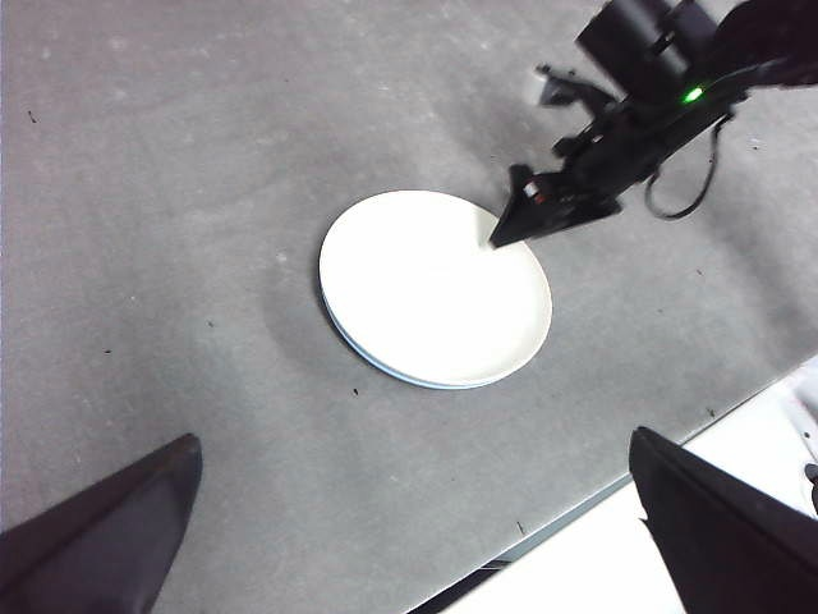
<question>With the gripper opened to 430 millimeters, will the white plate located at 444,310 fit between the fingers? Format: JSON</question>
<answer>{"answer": true}</answer>
